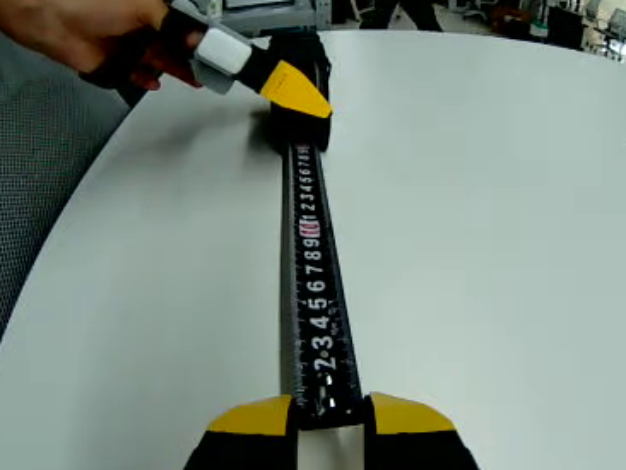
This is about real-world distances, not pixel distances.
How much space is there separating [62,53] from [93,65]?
0.028 meters

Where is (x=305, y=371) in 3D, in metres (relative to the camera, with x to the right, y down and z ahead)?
(-0.003, 0.050, 0.125)

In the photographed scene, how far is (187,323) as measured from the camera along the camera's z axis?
0.171 meters

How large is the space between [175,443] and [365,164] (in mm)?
217

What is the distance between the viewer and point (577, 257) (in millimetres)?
183

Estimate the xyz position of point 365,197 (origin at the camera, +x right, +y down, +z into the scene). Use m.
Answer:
(0.034, -0.025, 0.233)

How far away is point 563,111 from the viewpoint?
334 millimetres

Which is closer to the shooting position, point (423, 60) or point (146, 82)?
point (146, 82)

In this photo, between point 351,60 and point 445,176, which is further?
point 351,60

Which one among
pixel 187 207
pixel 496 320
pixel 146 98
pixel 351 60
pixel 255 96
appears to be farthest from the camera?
pixel 351 60

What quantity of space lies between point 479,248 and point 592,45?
5.559m

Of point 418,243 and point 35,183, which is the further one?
point 35,183

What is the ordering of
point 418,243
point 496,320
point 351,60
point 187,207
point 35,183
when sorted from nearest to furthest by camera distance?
point 496,320 → point 418,243 → point 187,207 → point 35,183 → point 351,60

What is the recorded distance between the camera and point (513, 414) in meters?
0.124

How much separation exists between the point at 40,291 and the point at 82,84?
0.268 metres

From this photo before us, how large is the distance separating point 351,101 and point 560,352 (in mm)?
293

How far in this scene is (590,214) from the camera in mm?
209

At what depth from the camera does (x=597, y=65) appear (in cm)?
53.0

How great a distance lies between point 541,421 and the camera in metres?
0.119

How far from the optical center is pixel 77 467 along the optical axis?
0.112m

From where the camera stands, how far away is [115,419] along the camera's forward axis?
0.132m

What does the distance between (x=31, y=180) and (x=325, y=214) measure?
273 mm

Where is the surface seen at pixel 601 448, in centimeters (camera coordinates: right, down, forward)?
(12.7, 9.8, 10.1)
